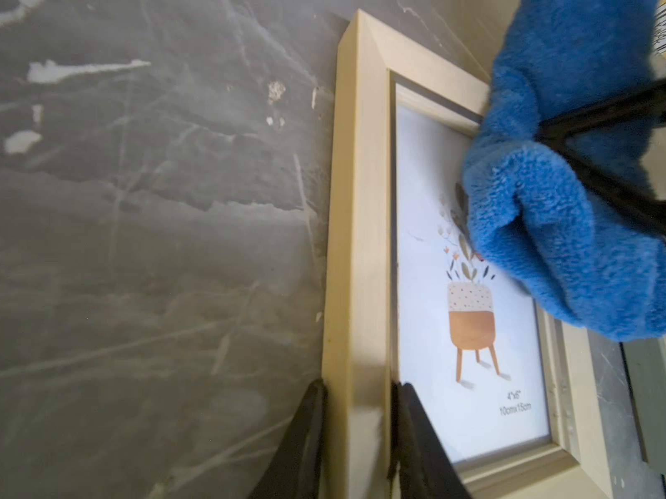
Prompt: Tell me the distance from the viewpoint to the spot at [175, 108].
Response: around 9.3 cm

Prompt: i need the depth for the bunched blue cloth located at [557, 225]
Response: around 10.1 cm

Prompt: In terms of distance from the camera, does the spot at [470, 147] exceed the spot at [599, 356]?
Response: no

